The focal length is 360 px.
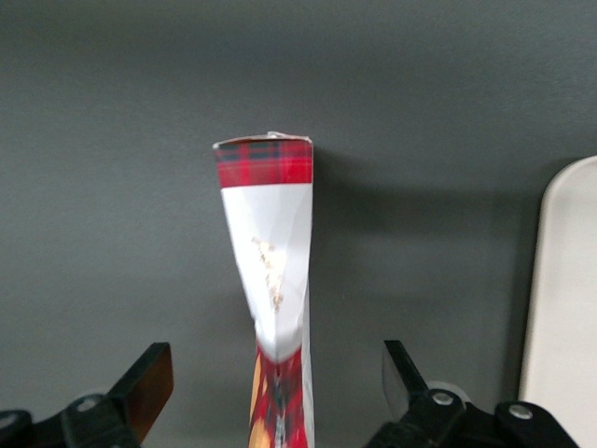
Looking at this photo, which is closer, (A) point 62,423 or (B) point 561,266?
(A) point 62,423

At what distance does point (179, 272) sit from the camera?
26.2 centimetres

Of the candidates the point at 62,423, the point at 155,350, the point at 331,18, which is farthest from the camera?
the point at 331,18

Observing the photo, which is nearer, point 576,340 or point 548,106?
point 548,106

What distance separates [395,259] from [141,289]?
0.612 ft

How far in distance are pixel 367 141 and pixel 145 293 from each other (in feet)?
0.633

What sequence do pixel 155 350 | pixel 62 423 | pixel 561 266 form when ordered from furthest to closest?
pixel 561 266 > pixel 155 350 > pixel 62 423

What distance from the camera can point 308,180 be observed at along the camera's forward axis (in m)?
0.147

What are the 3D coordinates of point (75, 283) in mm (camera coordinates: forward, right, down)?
(266, -167, 40)

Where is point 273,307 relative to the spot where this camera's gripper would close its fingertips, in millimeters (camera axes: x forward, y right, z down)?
(-15, 1, -20)

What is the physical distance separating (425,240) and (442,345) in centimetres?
8.2

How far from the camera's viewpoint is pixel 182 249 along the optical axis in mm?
259

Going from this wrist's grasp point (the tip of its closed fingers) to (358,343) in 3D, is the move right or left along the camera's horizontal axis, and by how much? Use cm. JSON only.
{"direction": "right", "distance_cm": 5.5}

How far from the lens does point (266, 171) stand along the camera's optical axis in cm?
14.2

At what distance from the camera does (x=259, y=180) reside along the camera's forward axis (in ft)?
0.467

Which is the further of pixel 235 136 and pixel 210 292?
pixel 210 292

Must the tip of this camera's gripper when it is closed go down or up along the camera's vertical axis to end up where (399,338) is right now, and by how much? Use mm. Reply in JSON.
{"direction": "down", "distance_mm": 29}

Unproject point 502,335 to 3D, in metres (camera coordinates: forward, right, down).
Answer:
(0.264, 0.148, 0.078)

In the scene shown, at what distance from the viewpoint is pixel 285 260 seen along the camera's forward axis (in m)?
0.147

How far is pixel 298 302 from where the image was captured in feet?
0.501

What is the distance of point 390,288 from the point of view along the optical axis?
260 mm

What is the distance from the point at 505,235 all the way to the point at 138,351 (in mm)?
282

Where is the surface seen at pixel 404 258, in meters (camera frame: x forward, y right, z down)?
(0.256, 0.073, 0.021)

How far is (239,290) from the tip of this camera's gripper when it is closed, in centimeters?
10.6

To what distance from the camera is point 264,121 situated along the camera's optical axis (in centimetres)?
24.1

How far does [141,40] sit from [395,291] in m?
0.242

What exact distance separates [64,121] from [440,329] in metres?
0.302
